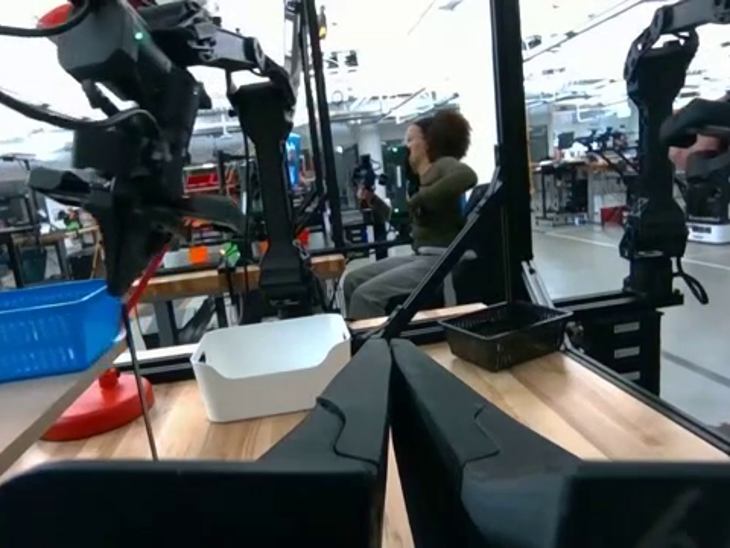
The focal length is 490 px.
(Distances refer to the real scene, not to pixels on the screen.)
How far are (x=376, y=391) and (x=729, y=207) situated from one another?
600.0cm

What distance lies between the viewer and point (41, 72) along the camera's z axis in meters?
4.35

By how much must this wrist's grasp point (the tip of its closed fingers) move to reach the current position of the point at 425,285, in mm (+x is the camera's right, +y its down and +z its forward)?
(86, -2, 665)

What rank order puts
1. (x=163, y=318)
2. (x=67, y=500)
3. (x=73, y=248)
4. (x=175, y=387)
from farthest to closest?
(x=73, y=248), (x=163, y=318), (x=175, y=387), (x=67, y=500)

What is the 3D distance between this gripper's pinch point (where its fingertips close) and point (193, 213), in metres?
0.37

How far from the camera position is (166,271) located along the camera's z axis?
1.85 meters

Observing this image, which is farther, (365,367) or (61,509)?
(365,367)

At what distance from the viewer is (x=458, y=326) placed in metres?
0.76

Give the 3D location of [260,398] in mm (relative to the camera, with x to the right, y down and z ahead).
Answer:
(-125, 149, 586)

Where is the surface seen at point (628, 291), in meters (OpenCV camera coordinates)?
(0.456, 0.030, 0.863)

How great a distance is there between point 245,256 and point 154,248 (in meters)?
1.40

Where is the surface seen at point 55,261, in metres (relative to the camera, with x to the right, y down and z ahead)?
(-3.278, -0.137, 5.081)

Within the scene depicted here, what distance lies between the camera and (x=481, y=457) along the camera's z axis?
0.193 ft

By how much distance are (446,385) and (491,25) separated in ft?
2.46

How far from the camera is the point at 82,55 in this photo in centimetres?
36.0

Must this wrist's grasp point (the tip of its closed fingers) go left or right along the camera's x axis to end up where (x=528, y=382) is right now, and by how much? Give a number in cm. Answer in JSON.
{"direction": "right", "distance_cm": 19.5}

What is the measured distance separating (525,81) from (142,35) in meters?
0.55

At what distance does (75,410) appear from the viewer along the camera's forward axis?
0.62m

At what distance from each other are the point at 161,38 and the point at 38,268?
18.159 feet

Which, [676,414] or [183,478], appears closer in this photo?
[183,478]

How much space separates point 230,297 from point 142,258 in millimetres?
1371

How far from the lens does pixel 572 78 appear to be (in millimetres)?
4840

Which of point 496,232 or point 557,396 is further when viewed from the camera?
point 496,232

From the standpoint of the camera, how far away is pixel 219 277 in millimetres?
1715

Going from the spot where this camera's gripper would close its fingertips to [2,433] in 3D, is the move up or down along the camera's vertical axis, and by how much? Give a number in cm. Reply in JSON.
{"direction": "down", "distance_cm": 8.0}

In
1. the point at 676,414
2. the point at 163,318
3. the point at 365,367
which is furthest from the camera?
the point at 163,318

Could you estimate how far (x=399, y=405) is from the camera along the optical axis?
0.282 ft
